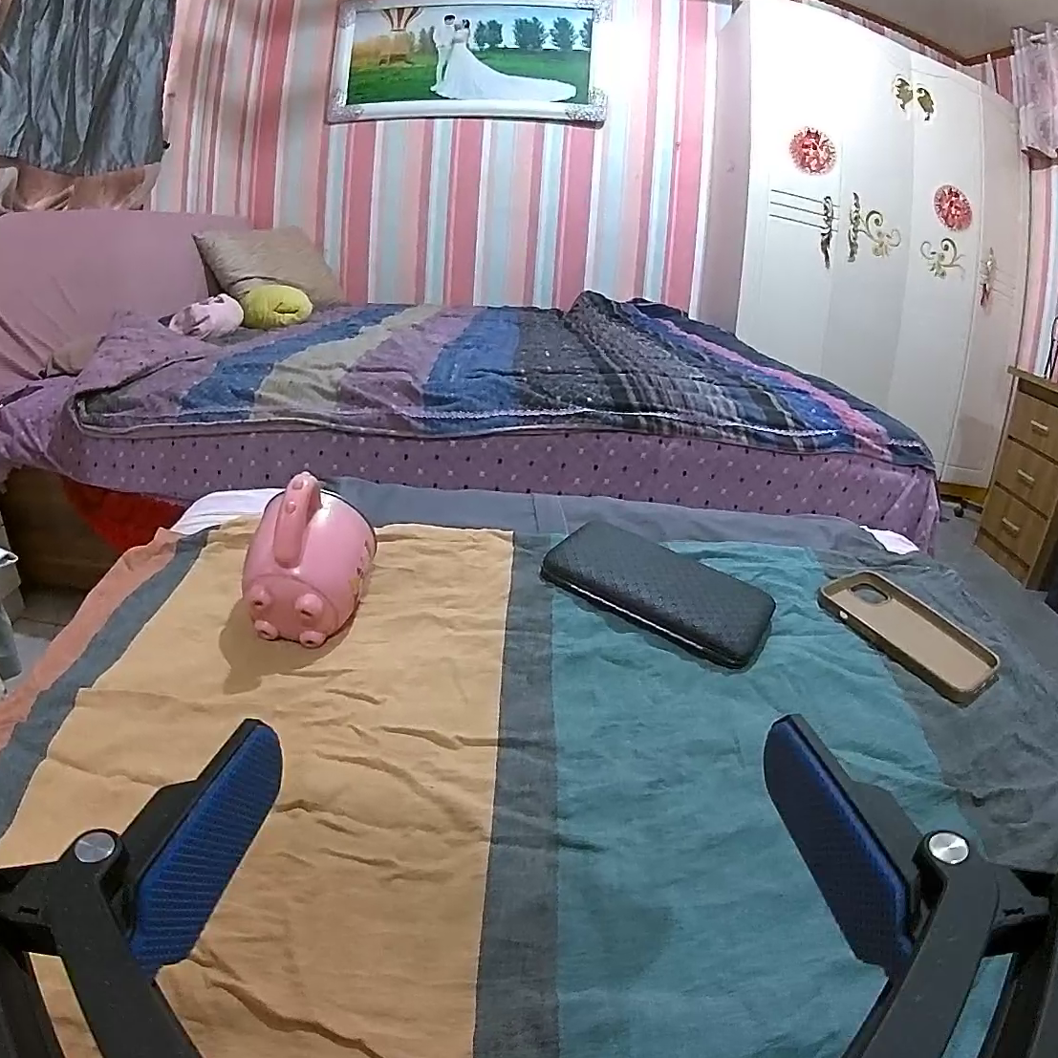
> If the photo were rotated 90 degrees counterclockwise, would the white wardrobe located at column 866, row 247 appear below or above the pink pig-shaped cup located at column 314, row 549?
a: below b: above
b
> With scissors working up from the picture's bottom, which of the white wardrobe located at column 866, row 247 or the pink pig-shaped cup located at column 314, row 549 do they reach first?
a: the white wardrobe b: the pink pig-shaped cup
b
> Using column numbers that increase to the right, is the column of the pink pig-shaped cup located at column 314, row 549 the smaller number compared with the white wardrobe located at column 866, row 247?
a: no b: yes
b
